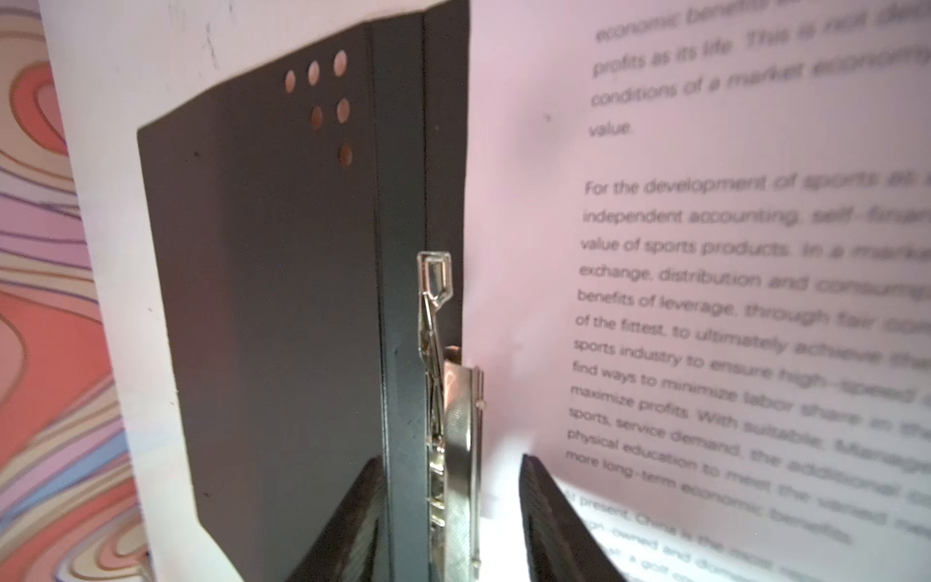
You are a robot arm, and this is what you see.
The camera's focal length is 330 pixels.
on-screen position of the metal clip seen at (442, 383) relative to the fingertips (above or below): above
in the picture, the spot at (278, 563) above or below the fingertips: below
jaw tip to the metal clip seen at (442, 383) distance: 3.1 centimetres
